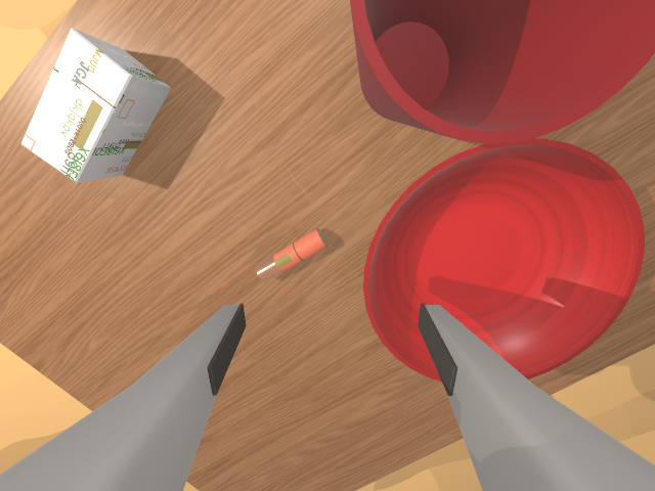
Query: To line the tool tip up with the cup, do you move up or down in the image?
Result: Up.
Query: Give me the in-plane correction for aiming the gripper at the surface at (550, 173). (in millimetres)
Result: Right by 121 millimetres and up by 40 millimetres.
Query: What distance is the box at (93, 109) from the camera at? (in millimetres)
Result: ~146 millimetres.
